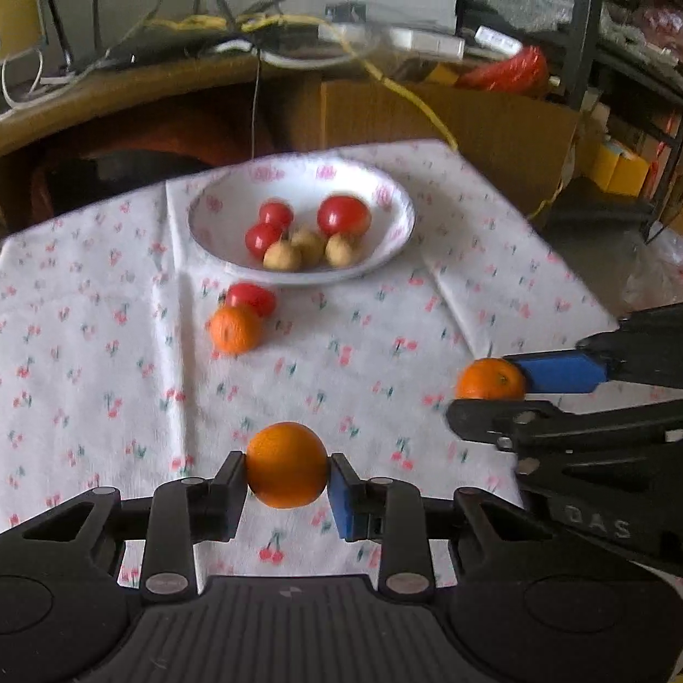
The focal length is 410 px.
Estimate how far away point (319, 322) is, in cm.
28.0
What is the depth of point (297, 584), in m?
0.060
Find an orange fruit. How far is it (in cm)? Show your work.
Position in the image: (286, 457)
Endpoints: (281, 422), (292, 507)
Size in the image = √((292 - 281)² + (507 - 422)²) = 86 px
True size ≈ 3.1 cm
Depth = focal length · true size / size in the image = 410 · 3.1 / 86 = 14.8 cm
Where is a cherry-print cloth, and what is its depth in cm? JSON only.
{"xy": [76, 371], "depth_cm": 26.1}
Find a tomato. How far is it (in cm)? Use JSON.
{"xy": [340, 213], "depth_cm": 29.1}
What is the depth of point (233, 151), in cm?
48.6
